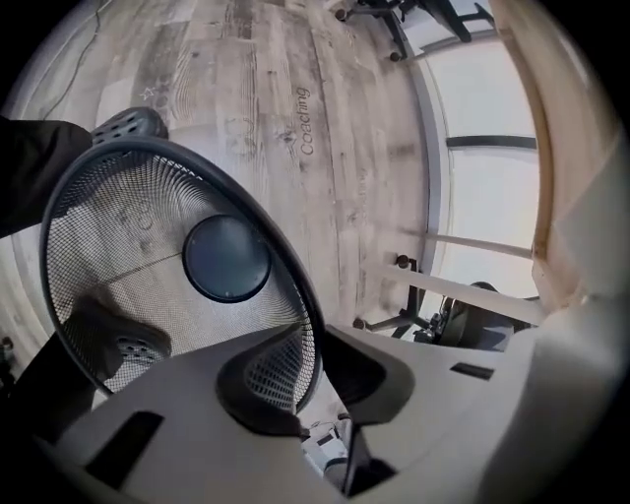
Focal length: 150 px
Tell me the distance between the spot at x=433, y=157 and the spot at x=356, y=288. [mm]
Around 929 millimetres.
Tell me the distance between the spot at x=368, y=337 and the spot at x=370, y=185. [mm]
Around 528 millimetres.
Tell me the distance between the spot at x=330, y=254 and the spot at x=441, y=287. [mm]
Around 338 millimetres.
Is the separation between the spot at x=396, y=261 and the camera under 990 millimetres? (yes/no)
yes
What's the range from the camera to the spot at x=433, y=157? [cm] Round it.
About 67 centimetres from the camera.
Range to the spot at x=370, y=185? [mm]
Roughly 482 millimetres.
